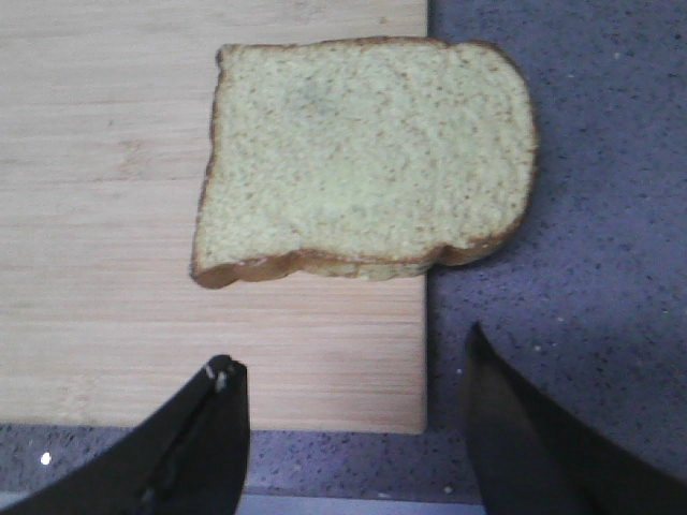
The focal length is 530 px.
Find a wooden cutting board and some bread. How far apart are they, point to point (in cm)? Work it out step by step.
Wooden cutting board: at (108, 326), depth ≈ 22.9 cm
Bread: at (370, 158), depth ≈ 22.4 cm
Gap across the image ≈ 13.4 cm
Depth gap = 22.9 - 22.4 = 0.5 cm
Total distance = sqrt(gap across the image^2 + depth gap^2) = sqrt(13.4^2 + 0.5^2) = 13.4 cm
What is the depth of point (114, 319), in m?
0.230
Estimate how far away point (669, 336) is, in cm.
21.4
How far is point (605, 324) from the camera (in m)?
0.219
